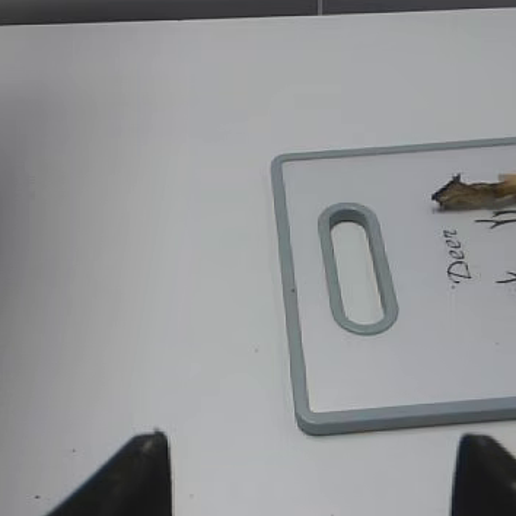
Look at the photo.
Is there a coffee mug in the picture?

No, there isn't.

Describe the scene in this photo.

A white board with a grey rim and a grey-edged handle slot lies on a pale tabletop, running out of view on the right. It has some dark markings on it, and a brownish object with a ragged dark end lies near its upper right. Two dark gripper fingers show at the bottom of the view.

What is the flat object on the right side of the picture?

A white cutting board with a grey rim

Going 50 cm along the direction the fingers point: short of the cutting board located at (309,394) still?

No.

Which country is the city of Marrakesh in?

Marrakesh is in Morocco.

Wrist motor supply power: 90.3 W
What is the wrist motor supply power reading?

The wrist motor supply power is 90.3 W.

